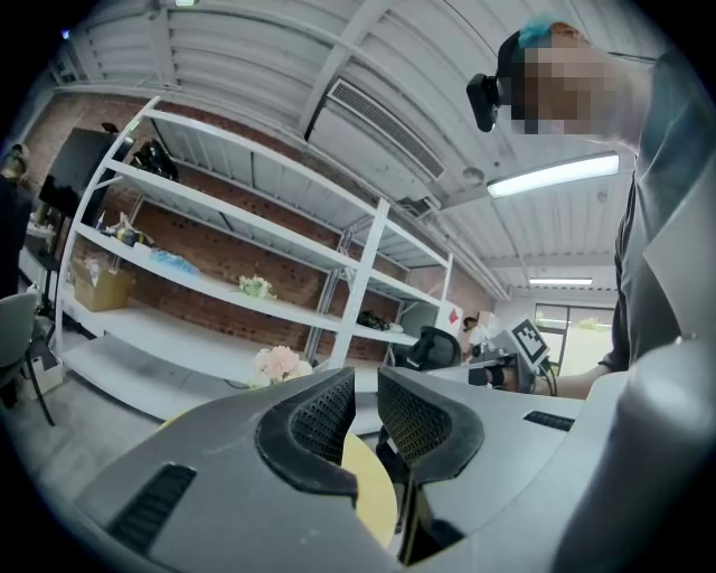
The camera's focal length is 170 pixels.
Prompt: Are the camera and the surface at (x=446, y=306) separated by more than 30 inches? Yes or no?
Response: yes

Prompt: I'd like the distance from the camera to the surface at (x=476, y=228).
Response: Roughly 2.369 metres.

